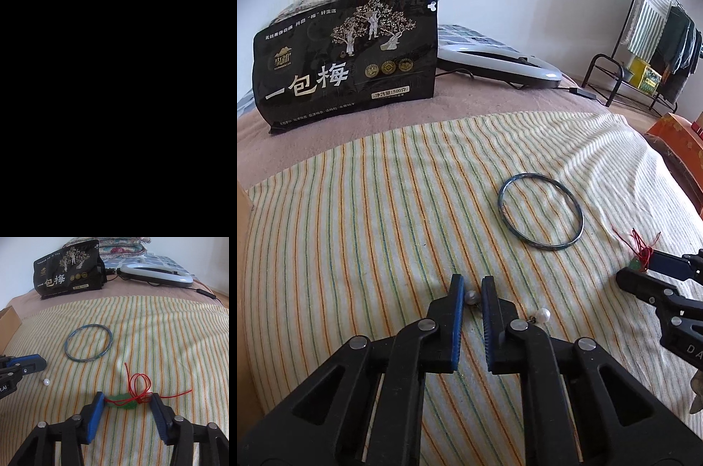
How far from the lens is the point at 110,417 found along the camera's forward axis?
0.341 ft

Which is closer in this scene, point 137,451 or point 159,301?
point 137,451

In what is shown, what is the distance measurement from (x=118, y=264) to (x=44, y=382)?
2.428ft

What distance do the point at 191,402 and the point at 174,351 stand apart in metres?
0.07

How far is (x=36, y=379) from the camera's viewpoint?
141 millimetres

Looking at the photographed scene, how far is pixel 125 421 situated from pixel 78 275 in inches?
13.28

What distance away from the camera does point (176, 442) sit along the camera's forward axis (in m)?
0.05

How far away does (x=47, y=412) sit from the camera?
0.11 meters

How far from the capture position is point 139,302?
21.9cm

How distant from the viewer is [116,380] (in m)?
0.13

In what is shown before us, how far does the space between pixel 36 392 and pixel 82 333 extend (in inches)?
4.33

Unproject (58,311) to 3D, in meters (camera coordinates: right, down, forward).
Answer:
(-0.127, -0.092, 0.241)

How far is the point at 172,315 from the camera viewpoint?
0.18 meters

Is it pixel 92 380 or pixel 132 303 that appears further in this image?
pixel 132 303

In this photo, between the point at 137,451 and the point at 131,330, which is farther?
the point at 131,330

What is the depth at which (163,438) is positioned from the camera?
5.9 cm

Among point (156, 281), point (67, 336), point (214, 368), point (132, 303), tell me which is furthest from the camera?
point (156, 281)

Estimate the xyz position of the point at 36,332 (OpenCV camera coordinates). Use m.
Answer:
(-0.160, -0.042, 0.208)

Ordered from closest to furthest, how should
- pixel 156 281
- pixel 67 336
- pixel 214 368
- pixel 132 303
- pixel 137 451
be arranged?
pixel 137 451 < pixel 214 368 < pixel 67 336 < pixel 132 303 < pixel 156 281

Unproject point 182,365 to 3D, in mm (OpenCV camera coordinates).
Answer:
(81, 15, 127)

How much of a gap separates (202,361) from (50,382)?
0.654ft

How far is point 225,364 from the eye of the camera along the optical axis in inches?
4.59

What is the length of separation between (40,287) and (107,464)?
450mm
